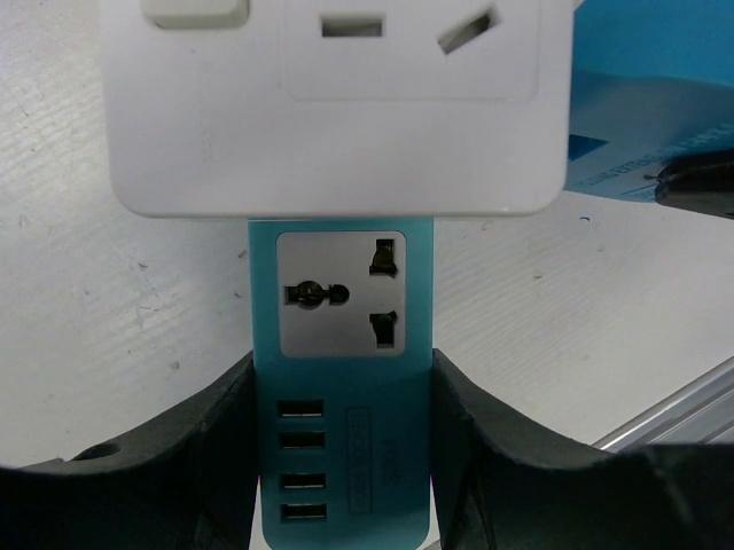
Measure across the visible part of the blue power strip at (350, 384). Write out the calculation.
Physical size ≈ 4.6 cm
Opposite edges: (257, 384), (430, 384)
Size in the image = 430 - 257 = 173 px
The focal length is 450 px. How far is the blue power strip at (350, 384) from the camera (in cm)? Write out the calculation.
Distance = focal length · physical size / size in the image = 450 · 4.6 / 173 = 12.0 cm
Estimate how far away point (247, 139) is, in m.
0.07
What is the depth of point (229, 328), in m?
0.17
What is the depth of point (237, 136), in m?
0.07
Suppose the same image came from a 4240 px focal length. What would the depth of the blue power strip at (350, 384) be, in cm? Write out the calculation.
Distance = focal length · physical size / size in the image = 4240 · 4.6 / 173 = 112.7 cm
